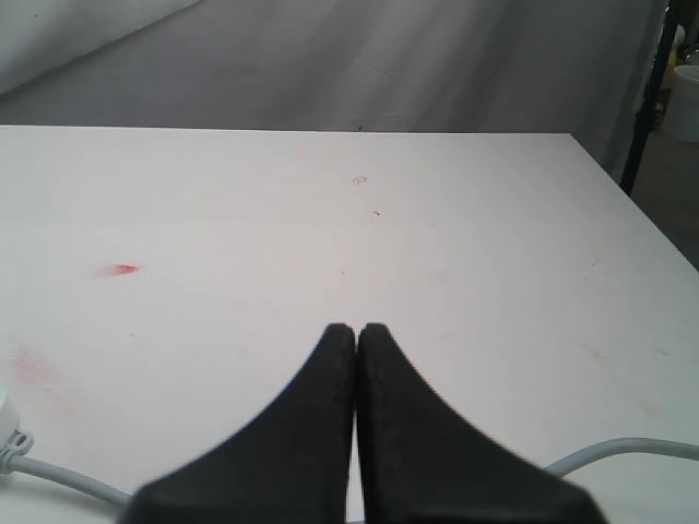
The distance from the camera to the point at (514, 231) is 0.495 m.
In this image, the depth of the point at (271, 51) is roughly 0.902 m.
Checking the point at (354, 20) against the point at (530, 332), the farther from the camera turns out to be the point at (354, 20).
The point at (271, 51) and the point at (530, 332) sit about 0.691 m from each other.
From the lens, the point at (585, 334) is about 0.384 m away.
